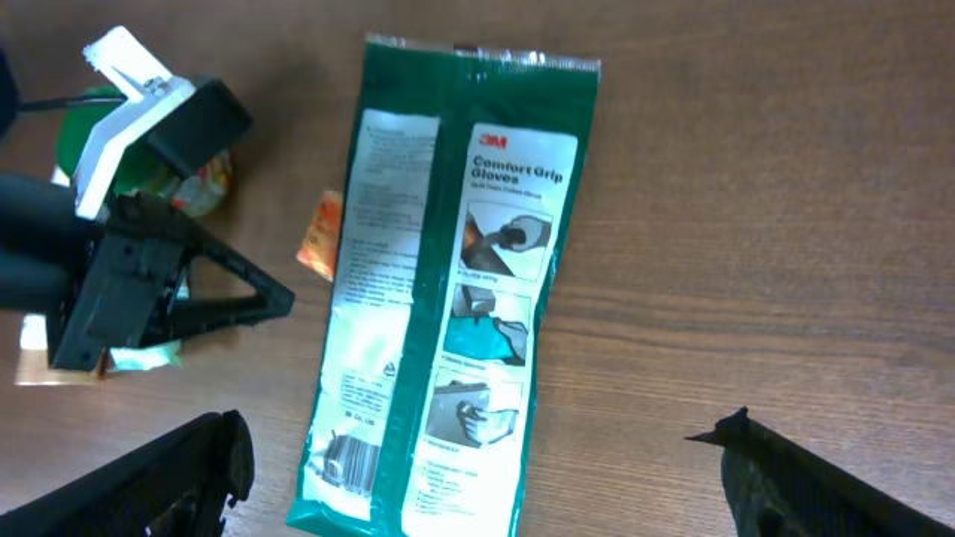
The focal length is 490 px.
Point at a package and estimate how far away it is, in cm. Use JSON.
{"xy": [472, 132], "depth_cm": 28.2}
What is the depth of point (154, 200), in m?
0.227
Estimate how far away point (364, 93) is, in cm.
29.7
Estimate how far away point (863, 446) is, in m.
0.228
